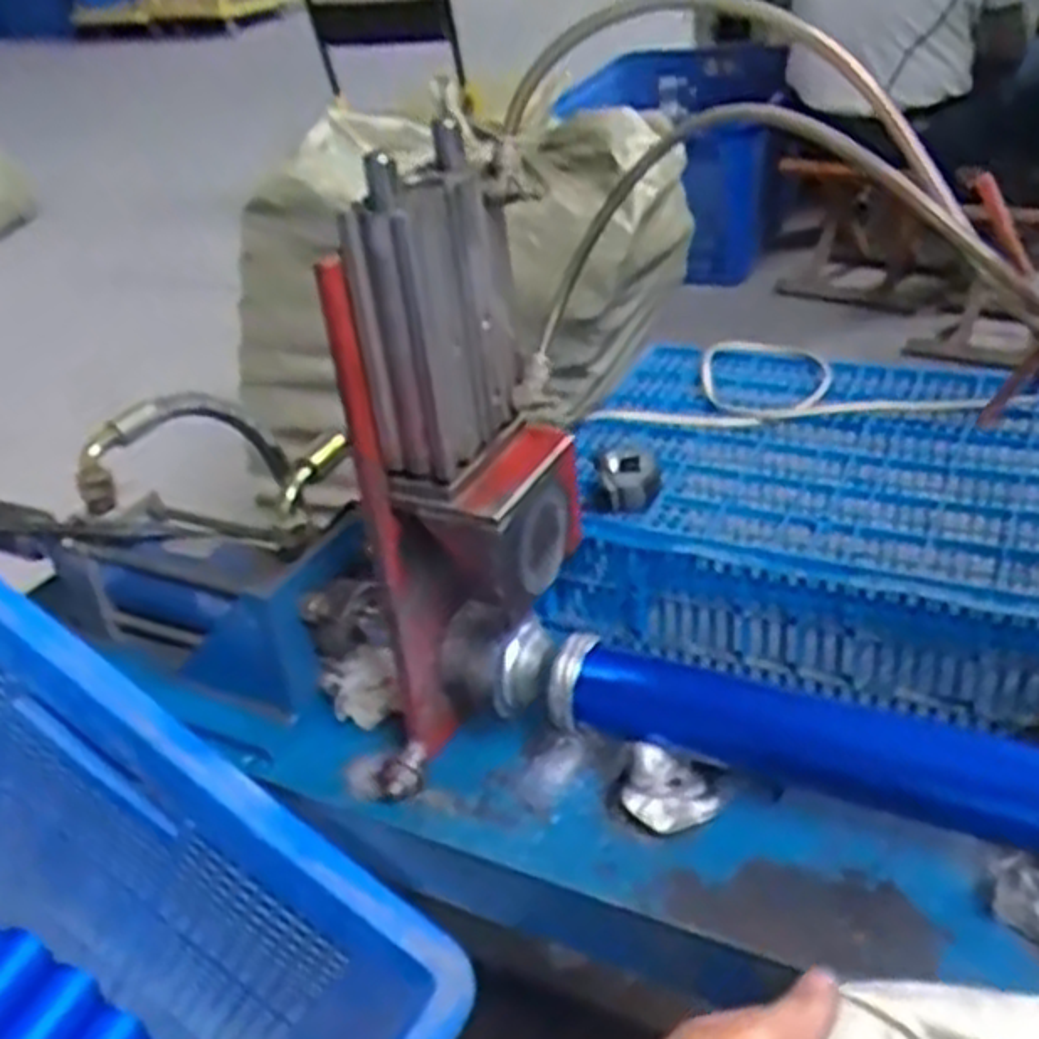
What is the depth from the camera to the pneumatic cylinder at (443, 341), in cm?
57.7
